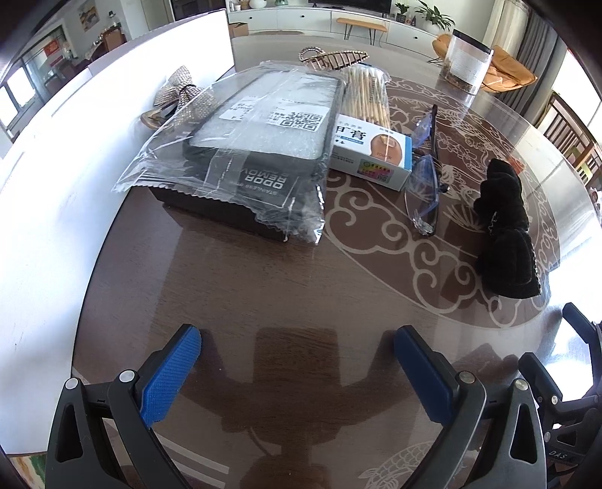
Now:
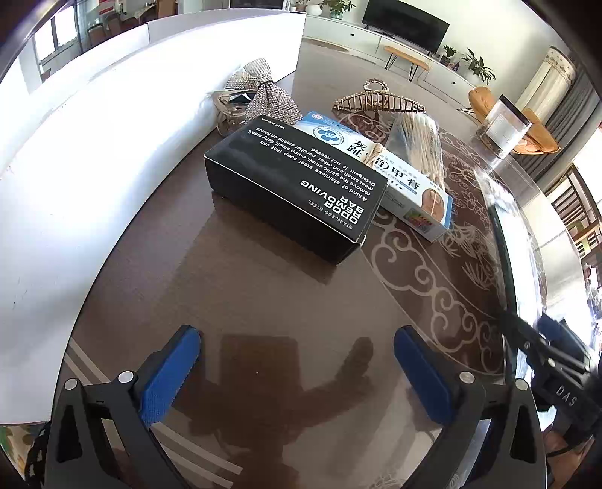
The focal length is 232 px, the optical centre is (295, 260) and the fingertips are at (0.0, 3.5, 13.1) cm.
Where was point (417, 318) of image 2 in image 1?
[394, 281]
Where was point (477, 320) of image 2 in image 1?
[475, 269]
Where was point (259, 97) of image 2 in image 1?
[181, 103]
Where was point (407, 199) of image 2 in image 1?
[353, 152]
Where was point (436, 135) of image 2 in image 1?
[380, 81]
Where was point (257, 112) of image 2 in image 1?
[182, 118]
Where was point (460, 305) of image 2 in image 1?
[449, 256]
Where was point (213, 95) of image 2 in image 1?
[143, 117]
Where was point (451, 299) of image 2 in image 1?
[435, 251]
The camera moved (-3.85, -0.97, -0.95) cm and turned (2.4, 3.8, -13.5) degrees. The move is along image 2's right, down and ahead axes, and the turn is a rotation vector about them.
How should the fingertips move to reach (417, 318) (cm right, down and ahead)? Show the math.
Match in image 1: (394, 281)
Lens distortion: too large to triangulate
Depth: about 13.6 cm
Right of the camera: about 8.2 cm
Down from the camera: about 3.9 cm
From the fingertips = (right, down, depth) - fingertips = (8.2, 3.9, 13.6) - (0.0, 3.5, 13.1) = (8.2, 0.4, 0.5) cm
Is that point where the fingertips would close? no
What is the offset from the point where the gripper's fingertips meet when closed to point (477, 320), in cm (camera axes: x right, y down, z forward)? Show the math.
Match in image 1: (475, 269)
Lens distortion: too large to triangulate
Depth: about 14.3 cm
Right of the camera: about 15.1 cm
Down from the camera: about 4.9 cm
From the fingertips = (right, down, depth) - fingertips = (15.1, 4.9, 14.3) - (0.0, 3.5, 13.1) = (15.1, 1.4, 1.2) cm
Is that point where the fingertips would close? no
